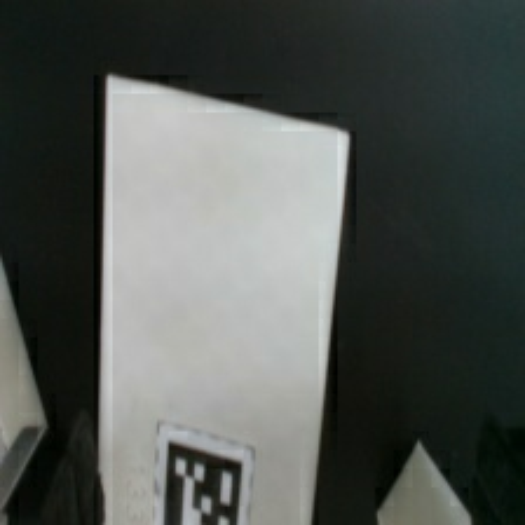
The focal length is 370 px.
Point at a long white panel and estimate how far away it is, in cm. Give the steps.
Position in the image: (223, 282)
Edge pixels: (100, 299), (330, 303)
Span in pixels = √((330 − 100)² + (303 − 299)²) = 230 px
Actual span ≈ 6.0 cm
Distance = focal length × actual span ÷ span in pixels = 370 × 6.0 ÷ 230 = 9.7 cm
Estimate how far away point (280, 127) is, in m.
0.088
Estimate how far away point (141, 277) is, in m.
0.095
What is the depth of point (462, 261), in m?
0.116
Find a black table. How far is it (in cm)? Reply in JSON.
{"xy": [434, 235], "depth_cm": 11.6}
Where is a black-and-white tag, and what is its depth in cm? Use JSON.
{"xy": [207, 481], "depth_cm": 9.9}
